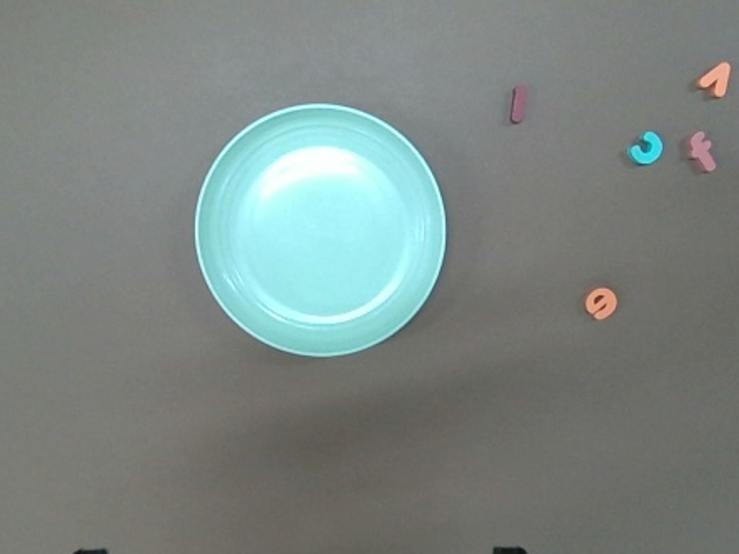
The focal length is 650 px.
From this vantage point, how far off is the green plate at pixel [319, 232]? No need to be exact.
Estimated at 0.53 m.
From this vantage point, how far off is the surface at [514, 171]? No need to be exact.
Estimated at 0.53 m.
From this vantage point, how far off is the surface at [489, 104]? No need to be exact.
Estimated at 0.53 m.
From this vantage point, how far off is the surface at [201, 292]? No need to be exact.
Estimated at 0.54 m.
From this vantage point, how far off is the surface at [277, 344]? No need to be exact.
Estimated at 0.52 m.
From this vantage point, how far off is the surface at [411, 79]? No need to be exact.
Estimated at 0.52 m.
